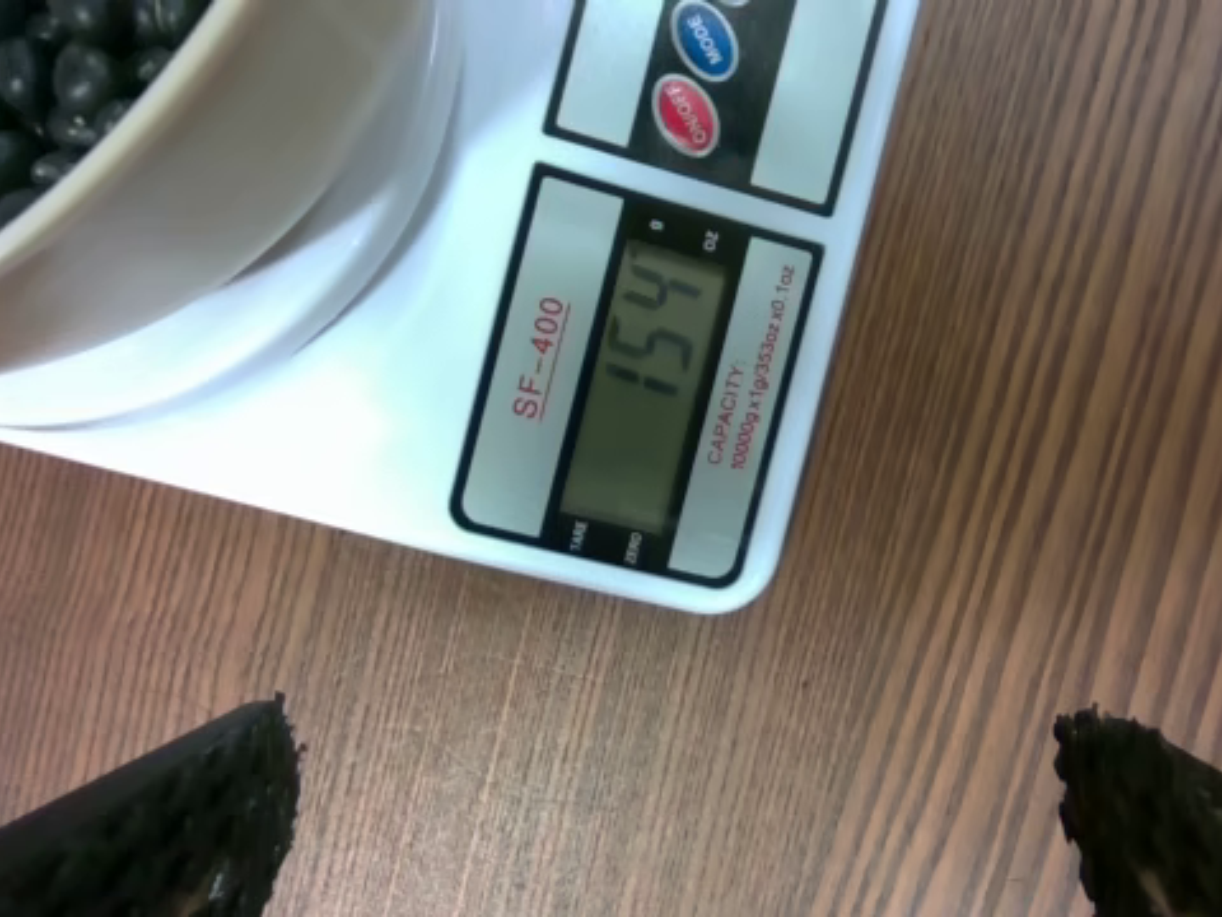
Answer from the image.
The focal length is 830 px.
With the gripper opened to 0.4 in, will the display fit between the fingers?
No
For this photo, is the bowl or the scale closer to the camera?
The bowl
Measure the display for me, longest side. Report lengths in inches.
2.0 in
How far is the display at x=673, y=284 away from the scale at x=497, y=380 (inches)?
1.4 in
